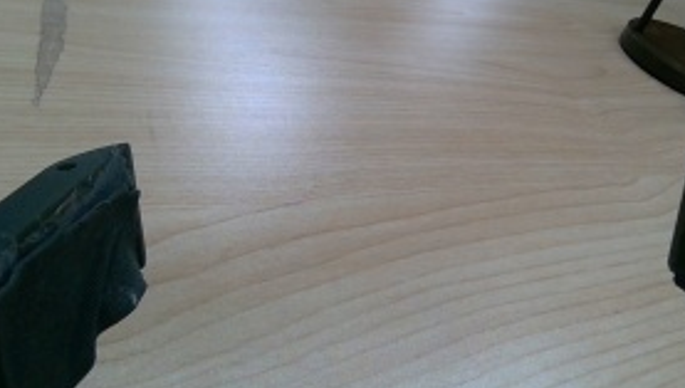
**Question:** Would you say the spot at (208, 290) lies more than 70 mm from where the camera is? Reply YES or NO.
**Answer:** YES

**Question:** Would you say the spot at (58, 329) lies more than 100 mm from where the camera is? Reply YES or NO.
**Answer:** NO

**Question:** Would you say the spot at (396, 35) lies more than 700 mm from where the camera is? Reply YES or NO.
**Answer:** NO

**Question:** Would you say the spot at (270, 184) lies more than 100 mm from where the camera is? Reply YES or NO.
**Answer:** YES

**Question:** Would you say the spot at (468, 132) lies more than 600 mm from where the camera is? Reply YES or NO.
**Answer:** NO

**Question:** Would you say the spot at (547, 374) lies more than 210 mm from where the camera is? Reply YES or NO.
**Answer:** NO

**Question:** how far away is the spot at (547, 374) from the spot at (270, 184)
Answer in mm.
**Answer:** The Euclidean distance from the spot at (270, 184) to the spot at (547, 374) measures 100 mm.

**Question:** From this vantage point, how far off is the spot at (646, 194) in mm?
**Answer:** The distance from the camera to the spot at (646, 194) is 234 mm.

